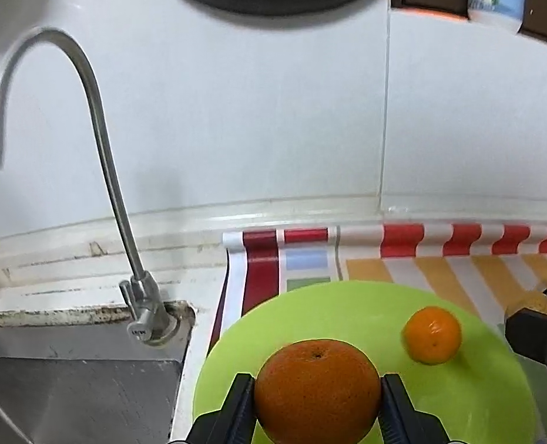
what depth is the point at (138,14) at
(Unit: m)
0.272 m

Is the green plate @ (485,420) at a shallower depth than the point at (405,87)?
Yes

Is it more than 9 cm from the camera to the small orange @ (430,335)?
Yes

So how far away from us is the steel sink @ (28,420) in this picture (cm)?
33.2 cm

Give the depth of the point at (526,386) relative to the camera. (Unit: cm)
17.5 cm

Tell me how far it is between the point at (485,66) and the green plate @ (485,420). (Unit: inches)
12.1 in

